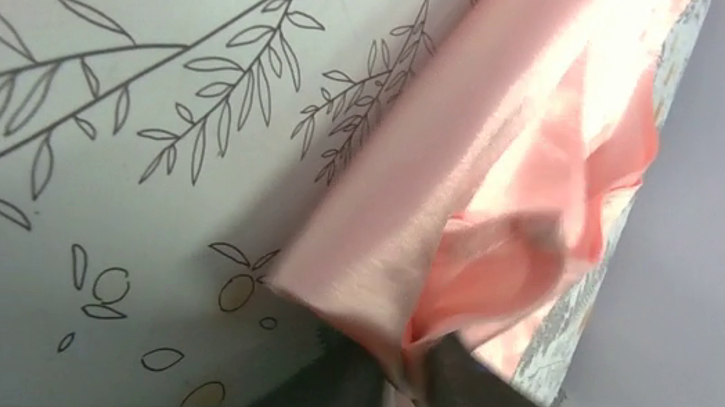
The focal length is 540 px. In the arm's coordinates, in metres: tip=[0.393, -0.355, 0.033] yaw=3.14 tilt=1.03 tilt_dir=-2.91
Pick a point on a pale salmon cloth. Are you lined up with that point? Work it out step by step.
Pale salmon cloth: at (462, 222)
Spot straight below the gripper: (371, 306)
Offset right in the picture ~ 0.011 m
Offset up in the picture ~ 0.030 m
Picture right, in the arm's axes = (cos(yaw), sin(yaw)) = (cos(3.14), sin(3.14)) = (-1.000, 0.002)
Picture up, in the arm's axes = (-sin(yaw), cos(yaw)) = (-0.002, -1.000)
Move = offset right * picture right + offset up * picture up = 0.011 * (-1.000, 0.002) + 0.030 * (-0.002, -1.000) = (-0.011, -0.030) m
Goal = tip + move = (0.393, -0.355) + (-0.011, -0.030) = (0.382, -0.385) m
Distance to move = sqrt((-0.011)**2 + (-0.030)**2) = 0.032 m
Lined up (within 0.02 m)? 0.032 >= 0.02, so no
